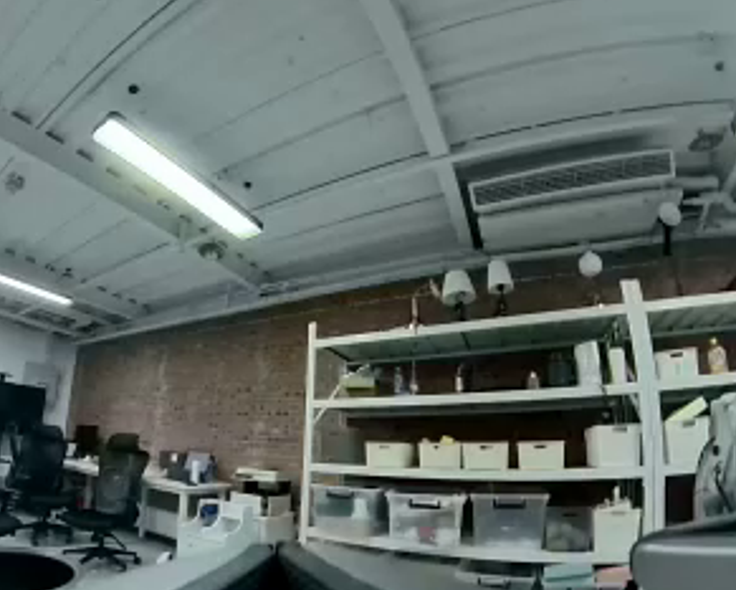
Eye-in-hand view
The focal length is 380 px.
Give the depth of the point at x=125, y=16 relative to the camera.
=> 138.3 centimetres
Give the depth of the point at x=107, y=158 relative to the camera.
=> 216.5 centimetres
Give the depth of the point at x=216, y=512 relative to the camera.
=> 221.1 centimetres
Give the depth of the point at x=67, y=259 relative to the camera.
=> 322.0 centimetres
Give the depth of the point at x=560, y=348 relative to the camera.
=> 267.0 centimetres
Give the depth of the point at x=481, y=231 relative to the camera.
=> 275.8 centimetres
